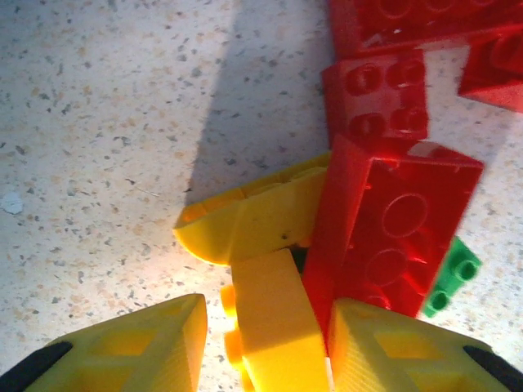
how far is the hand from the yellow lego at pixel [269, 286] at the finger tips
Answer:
11 millimeters from the fingertips.
